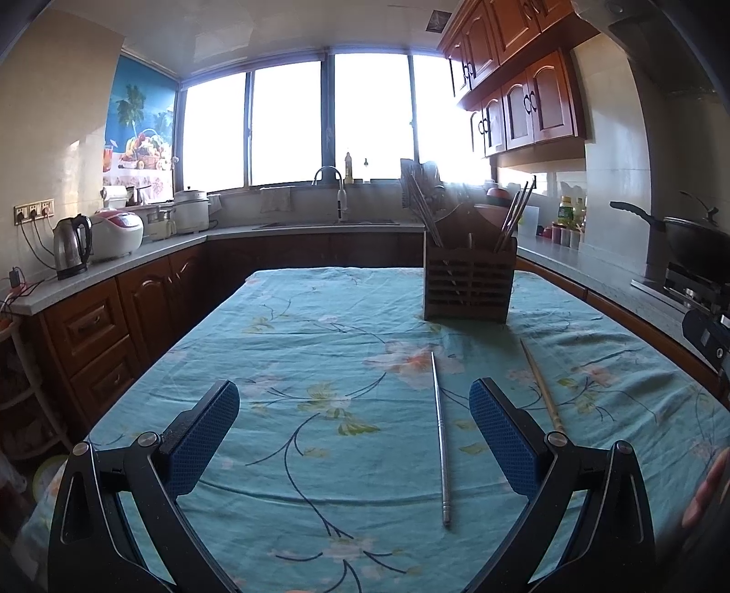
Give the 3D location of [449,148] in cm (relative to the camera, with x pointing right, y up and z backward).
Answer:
(75.6, 116.1, -185.3)

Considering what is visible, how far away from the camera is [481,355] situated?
0.320m

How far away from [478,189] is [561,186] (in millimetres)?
639

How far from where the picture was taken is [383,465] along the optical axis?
18.1 centimetres

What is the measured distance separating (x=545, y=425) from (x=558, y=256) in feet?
2.386

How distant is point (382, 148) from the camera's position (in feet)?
6.166

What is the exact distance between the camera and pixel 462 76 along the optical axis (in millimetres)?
1314

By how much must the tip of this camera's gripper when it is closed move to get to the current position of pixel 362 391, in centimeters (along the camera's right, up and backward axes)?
(1.2, -5.6, -13.8)

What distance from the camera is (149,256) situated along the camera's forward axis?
3.100ft

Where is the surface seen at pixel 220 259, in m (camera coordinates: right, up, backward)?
(-0.729, 0.225, -1.438)

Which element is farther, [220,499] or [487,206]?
[487,206]

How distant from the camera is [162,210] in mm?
1446

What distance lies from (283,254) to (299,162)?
0.964 meters

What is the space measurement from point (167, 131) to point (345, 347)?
2.478 metres

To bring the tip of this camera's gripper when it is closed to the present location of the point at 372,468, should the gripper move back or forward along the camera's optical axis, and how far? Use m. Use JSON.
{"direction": "forward", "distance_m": 0.047}

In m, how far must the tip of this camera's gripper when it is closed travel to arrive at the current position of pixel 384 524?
0.106

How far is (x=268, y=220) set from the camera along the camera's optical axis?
1882mm

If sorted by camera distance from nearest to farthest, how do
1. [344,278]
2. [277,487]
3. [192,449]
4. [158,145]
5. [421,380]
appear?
[192,449]
[277,487]
[421,380]
[344,278]
[158,145]

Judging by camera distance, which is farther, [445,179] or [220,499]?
[445,179]

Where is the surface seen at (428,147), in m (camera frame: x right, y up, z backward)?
(0.587, 1.157, -1.863)

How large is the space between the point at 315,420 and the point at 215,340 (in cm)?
21.4

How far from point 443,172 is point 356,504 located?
218.5 centimetres

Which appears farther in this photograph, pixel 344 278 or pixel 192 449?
pixel 344 278

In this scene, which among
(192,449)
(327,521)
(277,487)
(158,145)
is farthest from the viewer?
(158,145)

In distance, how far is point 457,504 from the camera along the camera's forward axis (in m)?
0.139

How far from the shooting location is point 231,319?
42.8cm

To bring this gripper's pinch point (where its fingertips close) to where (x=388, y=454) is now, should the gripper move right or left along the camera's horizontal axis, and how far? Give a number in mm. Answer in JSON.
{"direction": "right", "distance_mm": 28}
